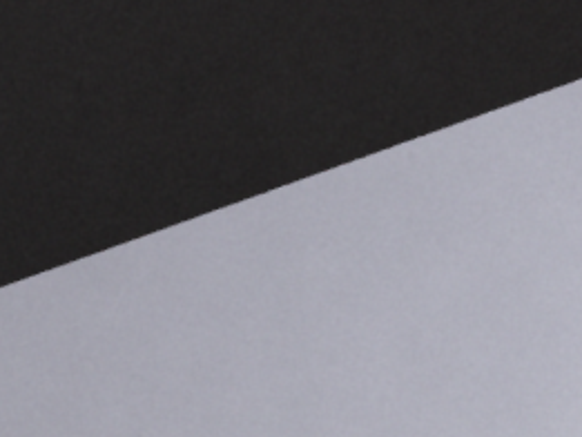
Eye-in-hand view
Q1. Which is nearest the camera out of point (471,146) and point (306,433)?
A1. Point (306,433).

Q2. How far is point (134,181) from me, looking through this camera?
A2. Around 138.7 cm.

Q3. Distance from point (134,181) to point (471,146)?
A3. Around 96.0 cm.

